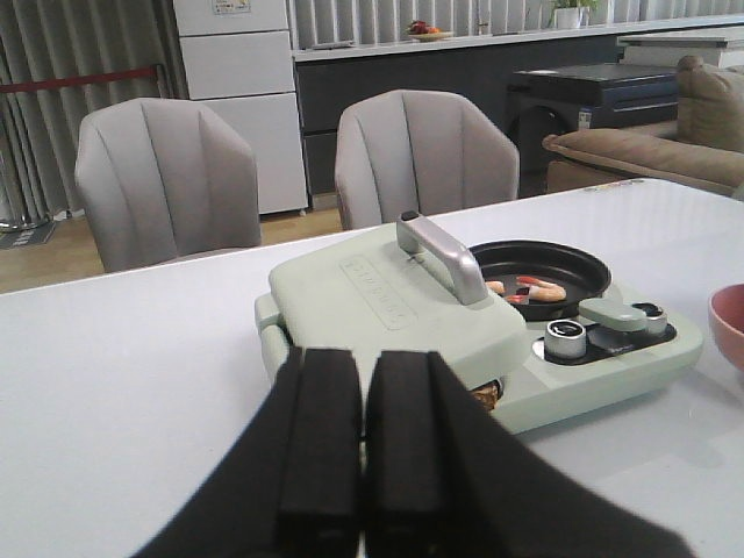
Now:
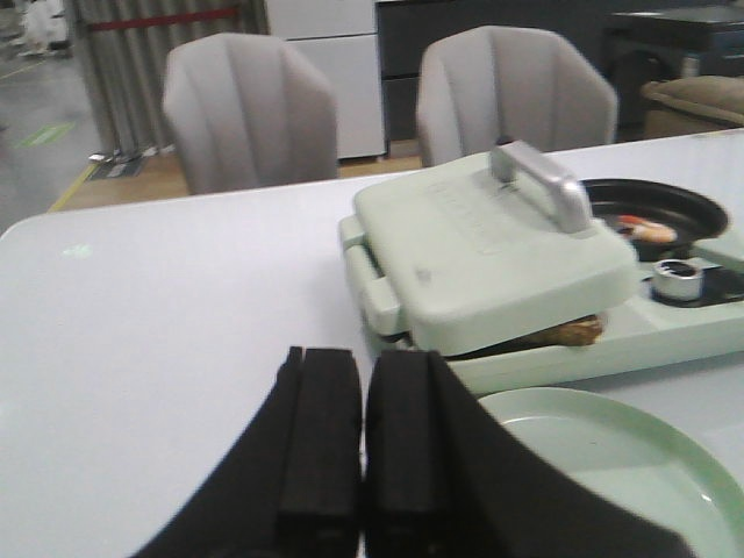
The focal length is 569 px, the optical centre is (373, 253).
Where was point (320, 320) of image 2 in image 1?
[238, 401]
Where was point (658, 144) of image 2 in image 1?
[555, 199]
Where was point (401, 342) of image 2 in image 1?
hidden
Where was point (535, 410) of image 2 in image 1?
hidden
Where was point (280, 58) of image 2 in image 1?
[198, 122]
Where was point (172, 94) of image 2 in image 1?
[85, 162]
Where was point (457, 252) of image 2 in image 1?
[366, 328]
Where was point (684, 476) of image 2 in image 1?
hidden
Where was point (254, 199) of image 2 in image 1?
[171, 272]
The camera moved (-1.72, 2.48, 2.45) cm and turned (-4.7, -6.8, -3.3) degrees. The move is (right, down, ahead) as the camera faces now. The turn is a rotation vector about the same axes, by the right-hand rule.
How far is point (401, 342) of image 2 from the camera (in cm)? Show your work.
In image 1: hidden, so can't triangulate
Estimated depth ≈ 42.1 cm
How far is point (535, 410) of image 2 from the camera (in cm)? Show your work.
In image 1: hidden, so can't triangulate
Estimated depth ≈ 40.3 cm
